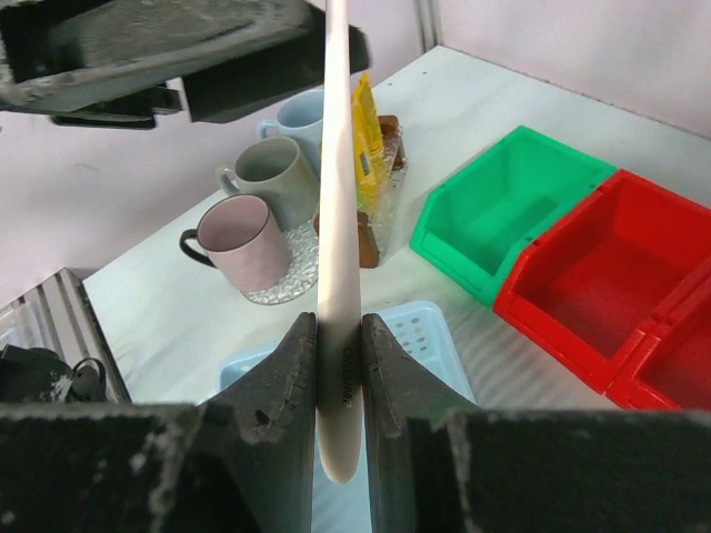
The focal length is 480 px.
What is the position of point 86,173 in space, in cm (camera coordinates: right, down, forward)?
(-37.7, -13.0, 65.3)

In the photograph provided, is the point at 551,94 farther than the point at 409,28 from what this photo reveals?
No

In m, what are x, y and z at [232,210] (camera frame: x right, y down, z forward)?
(-0.149, -0.068, 0.575)

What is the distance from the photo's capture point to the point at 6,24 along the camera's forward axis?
12.2 cm

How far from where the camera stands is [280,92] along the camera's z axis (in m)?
0.176

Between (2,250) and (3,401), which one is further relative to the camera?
(2,250)

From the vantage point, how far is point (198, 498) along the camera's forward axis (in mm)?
36

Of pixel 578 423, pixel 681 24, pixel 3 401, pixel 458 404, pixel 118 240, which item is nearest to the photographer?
pixel 578 423

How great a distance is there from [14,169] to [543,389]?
0.675 metres

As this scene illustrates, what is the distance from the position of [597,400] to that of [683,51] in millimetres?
412

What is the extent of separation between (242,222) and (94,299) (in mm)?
253

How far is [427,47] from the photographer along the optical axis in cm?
86.7

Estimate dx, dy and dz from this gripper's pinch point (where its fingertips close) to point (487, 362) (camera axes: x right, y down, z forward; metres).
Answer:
(0.131, 0.074, 0.313)

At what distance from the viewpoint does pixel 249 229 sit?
0.594 m

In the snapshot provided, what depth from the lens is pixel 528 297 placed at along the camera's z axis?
18.85 inches

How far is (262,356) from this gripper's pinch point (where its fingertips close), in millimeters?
297

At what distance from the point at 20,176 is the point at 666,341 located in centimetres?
73.7

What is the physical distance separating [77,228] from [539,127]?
0.672m

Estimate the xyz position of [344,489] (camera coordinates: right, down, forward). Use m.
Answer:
(-0.009, 0.195, 0.416)

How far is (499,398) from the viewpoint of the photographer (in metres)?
0.438

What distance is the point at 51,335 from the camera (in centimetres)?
62.4

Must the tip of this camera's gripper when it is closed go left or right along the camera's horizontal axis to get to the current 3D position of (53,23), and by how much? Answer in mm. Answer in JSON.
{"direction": "left", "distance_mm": 79}

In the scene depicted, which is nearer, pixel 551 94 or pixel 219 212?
pixel 219 212

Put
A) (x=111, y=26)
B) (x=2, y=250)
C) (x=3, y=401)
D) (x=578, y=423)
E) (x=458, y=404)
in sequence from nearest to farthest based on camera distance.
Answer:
(x=578, y=423)
(x=458, y=404)
(x=111, y=26)
(x=3, y=401)
(x=2, y=250)

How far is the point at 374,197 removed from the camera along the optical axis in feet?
1.834

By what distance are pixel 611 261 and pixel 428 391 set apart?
0.478m

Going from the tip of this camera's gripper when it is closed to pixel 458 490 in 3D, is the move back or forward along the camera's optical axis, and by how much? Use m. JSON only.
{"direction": "back", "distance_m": 0.115}
